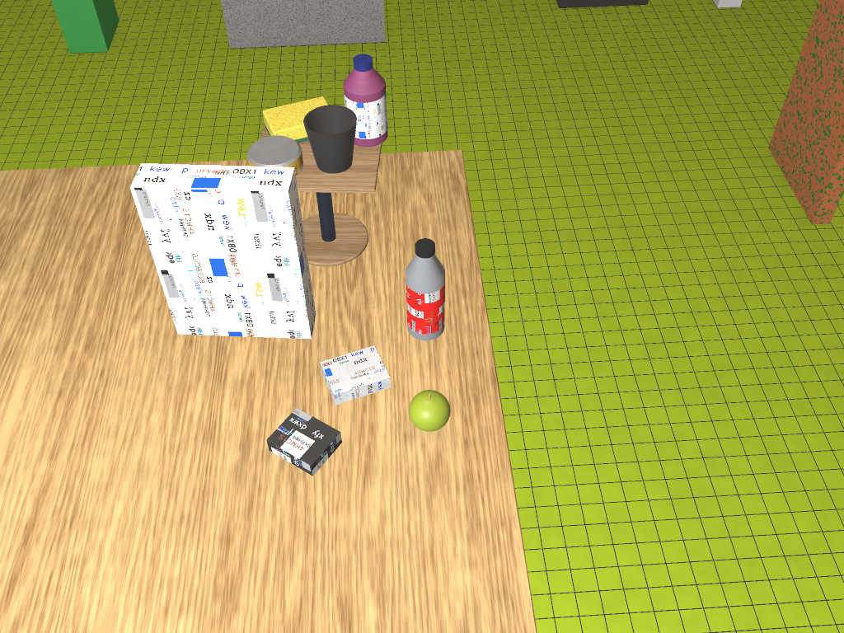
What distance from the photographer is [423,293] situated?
51.19 inches

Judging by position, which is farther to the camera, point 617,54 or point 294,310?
point 617,54

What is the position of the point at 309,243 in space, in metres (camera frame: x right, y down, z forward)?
(-0.200, -0.130, 1.529)

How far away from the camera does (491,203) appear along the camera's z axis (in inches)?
101.58

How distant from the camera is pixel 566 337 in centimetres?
221.3

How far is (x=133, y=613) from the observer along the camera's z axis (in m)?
1.074

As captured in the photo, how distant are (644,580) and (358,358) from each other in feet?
2.790

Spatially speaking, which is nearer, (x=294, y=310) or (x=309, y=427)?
(x=309, y=427)

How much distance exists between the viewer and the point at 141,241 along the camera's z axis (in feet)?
5.079

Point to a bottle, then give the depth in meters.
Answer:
[367, 101], 1.342 meters

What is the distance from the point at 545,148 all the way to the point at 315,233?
140.9 centimetres

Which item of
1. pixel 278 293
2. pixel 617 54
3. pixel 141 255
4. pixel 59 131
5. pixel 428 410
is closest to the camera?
pixel 428 410

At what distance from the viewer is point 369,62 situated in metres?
1.318

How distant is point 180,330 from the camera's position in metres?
1.385

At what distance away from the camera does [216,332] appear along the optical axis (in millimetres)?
1385

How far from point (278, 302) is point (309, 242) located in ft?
0.767

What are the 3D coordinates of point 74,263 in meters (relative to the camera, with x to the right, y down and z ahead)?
(-0.610, -0.093, 1.511)

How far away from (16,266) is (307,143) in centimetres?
56.5
